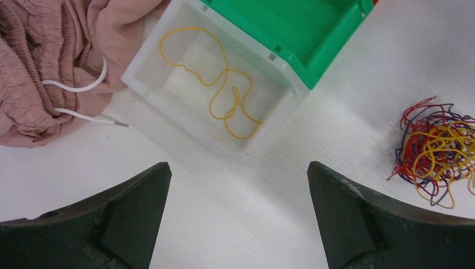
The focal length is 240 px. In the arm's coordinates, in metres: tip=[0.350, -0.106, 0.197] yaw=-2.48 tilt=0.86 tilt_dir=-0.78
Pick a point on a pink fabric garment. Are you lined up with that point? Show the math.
Pink fabric garment: pixel (74, 31)
Going straight down, the gripper lands at: (256, 147)
Gap right in the image ≈ -0.238 m
Gap up in the image ≈ 0.151 m
Image right, in the arm's axes = (cos(yaw), sin(yaw)) = (cos(-2.48), sin(-2.48)) = (-0.789, -0.614)
Image up, in the arm's axes = (-sin(yaw), cos(yaw)) = (0.614, -0.789)
Move = gap right × image right + gap up × image up = -0.238 × (-0.789, -0.614) + 0.151 × (0.614, -0.789) = (0.280, 0.027) m
Target = tip + move = (0.350, -0.106) + (0.280, 0.027) = (0.630, -0.079) m
Length of the move = √(0.280² + 0.027²) = 0.281 m
Lined up (within 0.02 m)? 0.281 ≥ 0.02, so no
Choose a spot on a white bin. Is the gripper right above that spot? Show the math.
White bin: pixel (170, 88)
Going straight down, the gripper lands at: (256, 147)
Gap right in the image ≈ -0.122 m
Gap up in the image ≈ 0.079 m
Image right, in the arm's axes = (cos(yaw), sin(yaw)) = (cos(-2.48), sin(-2.48)) = (-0.789, -0.614)
Image up, in the arm's axes = (-sin(yaw), cos(yaw)) = (0.614, -0.789)
Move = gap right × image right + gap up × image up = -0.122 × (-0.789, -0.614) + 0.079 × (0.614, -0.789) = (0.145, 0.013) m
Target = tip + move = (0.350, -0.106) + (0.145, 0.013) = (0.495, -0.093) m
Length of the move = √(0.145² + 0.013²) = 0.146 m
Lined up (within 0.02 m)? 0.146 ≥ 0.02, so no
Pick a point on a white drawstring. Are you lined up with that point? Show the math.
White drawstring: pixel (46, 82)
Going straight down, the gripper lands at: (256, 147)
Gap right in the image ≈ -0.261 m
Gap up in the image ≈ 0.080 m
Image right, in the arm's axes = (cos(yaw), sin(yaw)) = (cos(-2.48), sin(-2.48)) = (-0.789, -0.614)
Image up, in the arm's axes = (-sin(yaw), cos(yaw)) = (0.614, -0.789)
Move = gap right × image right + gap up × image up = -0.261 × (-0.789, -0.614) + 0.080 × (0.614, -0.789) = (0.255, 0.097) m
Target = tip + move = (0.350, -0.106) + (0.255, 0.097) = (0.605, -0.009) m
Length of the move = √(0.255² + 0.097²) = 0.273 m
Lined up (within 0.02 m)? 0.273 ≥ 0.02, so no
